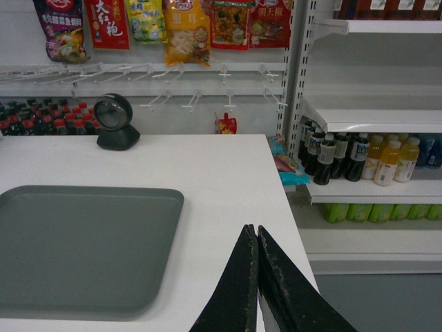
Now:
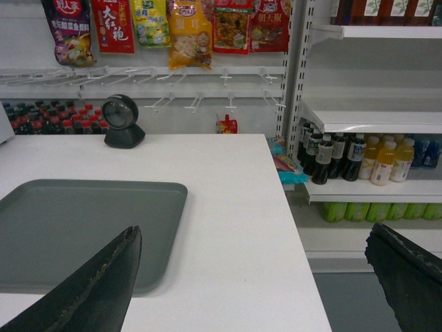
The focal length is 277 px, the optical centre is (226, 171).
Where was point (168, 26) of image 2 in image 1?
[164, 21]
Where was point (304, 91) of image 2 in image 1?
[306, 88]
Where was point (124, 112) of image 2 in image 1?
[117, 112]
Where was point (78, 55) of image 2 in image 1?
[70, 51]
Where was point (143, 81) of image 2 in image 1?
[139, 79]
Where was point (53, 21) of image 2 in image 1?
[44, 16]
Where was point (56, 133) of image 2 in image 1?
[48, 133]
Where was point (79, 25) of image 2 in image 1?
[70, 19]
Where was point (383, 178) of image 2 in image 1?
[387, 178]
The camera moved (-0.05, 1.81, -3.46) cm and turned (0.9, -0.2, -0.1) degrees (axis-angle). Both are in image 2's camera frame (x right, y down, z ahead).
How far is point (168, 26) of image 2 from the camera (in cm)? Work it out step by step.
Match in image 1: (164, 21)
Lens distortion: small
Without the rotation = (164, 21) rotated by (-0.9, 0.2, 0.1) degrees = (166, 27)
Disparity in x = 166 − 168 = -2 px, too small to triangulate
Depth by eye ≈ 101.5 cm
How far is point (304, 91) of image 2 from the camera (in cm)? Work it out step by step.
Match in image 1: (306, 88)
Lens distortion: small
Without the rotation = (306, 88) rotated by (-0.9, 0.2, 0.1) degrees = (307, 93)
Disparity in x = 307 − 304 = 3 px, too small to triangulate
Depth by eye ≈ 119.6 cm
